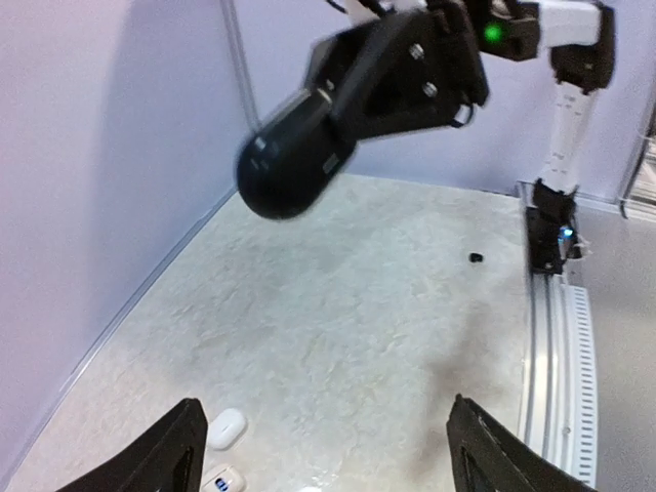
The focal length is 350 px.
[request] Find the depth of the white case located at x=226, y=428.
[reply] roughly 41.0cm
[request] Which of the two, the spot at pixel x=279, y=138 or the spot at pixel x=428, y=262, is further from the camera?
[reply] the spot at pixel x=428, y=262
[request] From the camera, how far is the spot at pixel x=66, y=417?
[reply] roughly 43.8cm
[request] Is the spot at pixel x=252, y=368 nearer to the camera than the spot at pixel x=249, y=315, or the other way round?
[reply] the spot at pixel x=252, y=368
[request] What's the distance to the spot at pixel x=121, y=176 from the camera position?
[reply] roughly 59.6cm
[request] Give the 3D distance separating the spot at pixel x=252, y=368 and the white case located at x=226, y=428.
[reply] roughly 11.3cm
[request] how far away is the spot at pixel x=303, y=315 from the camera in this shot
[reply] roughly 57.2cm
